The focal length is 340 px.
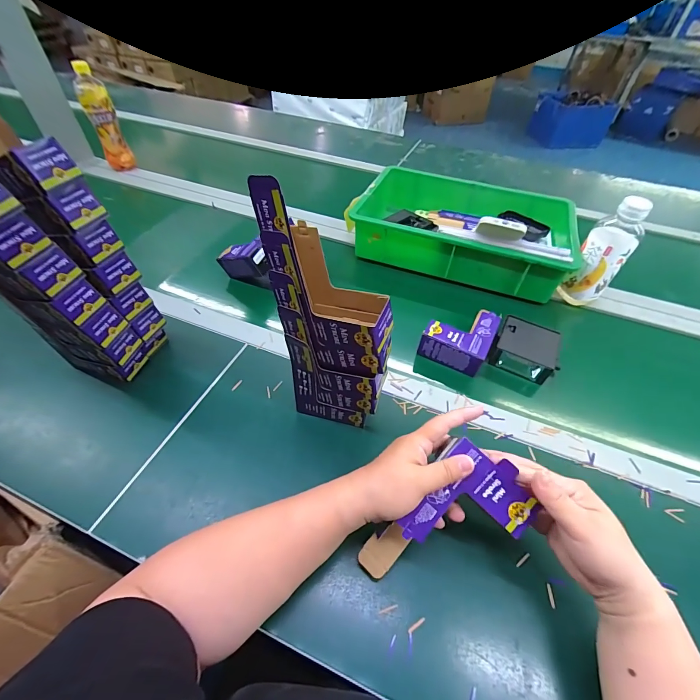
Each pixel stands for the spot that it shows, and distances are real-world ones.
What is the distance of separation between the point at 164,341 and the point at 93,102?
2.372 ft

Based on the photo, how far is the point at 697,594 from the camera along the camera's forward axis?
0.33m

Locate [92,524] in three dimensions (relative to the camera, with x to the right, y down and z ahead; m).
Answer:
(-0.288, 0.195, 0.382)

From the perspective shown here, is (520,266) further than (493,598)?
Yes

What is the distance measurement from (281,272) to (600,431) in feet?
2.15

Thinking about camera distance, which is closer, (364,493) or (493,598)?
(364,493)

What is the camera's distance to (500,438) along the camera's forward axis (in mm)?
450

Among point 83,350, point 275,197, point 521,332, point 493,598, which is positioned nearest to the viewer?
point 275,197

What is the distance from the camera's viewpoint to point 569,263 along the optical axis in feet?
1.83

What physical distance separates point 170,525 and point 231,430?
12.2 cm

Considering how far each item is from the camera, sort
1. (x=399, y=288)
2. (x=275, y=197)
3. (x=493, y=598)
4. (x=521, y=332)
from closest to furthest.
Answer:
(x=275, y=197), (x=493, y=598), (x=521, y=332), (x=399, y=288)

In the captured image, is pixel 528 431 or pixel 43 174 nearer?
pixel 43 174

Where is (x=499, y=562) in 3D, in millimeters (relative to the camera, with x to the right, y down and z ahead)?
(158, 225, 352)

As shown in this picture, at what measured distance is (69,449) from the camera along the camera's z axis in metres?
0.42

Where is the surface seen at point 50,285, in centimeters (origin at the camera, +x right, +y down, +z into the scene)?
(-31.4, -6.7, 36.7)

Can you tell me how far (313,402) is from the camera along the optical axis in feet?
1.43

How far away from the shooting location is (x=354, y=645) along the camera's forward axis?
0.31 m

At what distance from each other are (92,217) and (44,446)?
0.28 metres

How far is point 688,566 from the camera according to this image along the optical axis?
347 mm

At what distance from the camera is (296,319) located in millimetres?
336

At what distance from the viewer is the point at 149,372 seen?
51.2 centimetres

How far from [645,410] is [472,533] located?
1.498 ft

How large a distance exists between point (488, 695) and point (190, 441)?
1.295 feet
